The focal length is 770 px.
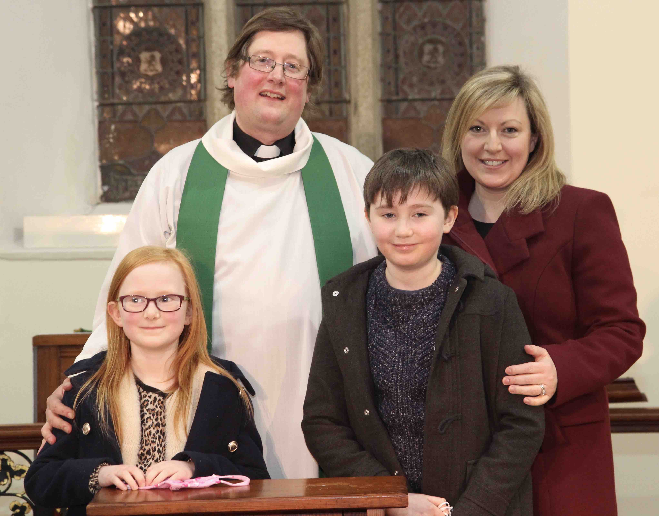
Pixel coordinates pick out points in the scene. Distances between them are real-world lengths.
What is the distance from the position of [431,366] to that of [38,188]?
13.3ft

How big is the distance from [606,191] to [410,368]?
2503 mm

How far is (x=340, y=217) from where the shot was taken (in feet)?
9.77

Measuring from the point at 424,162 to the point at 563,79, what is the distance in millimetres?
2512

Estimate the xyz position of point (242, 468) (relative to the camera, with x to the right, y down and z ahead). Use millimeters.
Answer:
(-253, 610, 2244)

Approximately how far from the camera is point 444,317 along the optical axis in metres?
2.19

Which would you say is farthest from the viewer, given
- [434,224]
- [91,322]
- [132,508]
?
[91,322]

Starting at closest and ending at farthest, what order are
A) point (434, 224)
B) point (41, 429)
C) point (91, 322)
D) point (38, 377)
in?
1. point (434, 224)
2. point (41, 429)
3. point (38, 377)
4. point (91, 322)

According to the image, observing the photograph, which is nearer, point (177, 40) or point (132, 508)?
point (132, 508)

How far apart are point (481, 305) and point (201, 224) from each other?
3.76ft

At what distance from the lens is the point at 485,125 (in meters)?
2.56

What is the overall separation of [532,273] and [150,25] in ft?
13.8

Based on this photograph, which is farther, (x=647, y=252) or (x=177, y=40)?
(x=177, y=40)

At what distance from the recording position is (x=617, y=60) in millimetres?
4273

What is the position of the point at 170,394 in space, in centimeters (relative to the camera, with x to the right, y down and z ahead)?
(-47, 41, 231)

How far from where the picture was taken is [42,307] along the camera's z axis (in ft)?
16.4

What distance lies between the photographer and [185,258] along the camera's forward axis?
8.11ft

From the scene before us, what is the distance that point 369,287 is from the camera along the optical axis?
239 cm

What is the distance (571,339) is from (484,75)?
914mm

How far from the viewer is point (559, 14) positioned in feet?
14.7

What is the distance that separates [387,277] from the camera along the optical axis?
7.67 feet

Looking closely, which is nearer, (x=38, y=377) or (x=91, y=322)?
(x=38, y=377)

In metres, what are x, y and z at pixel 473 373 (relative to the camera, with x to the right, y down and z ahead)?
(0.41, 0.33, 2.19)
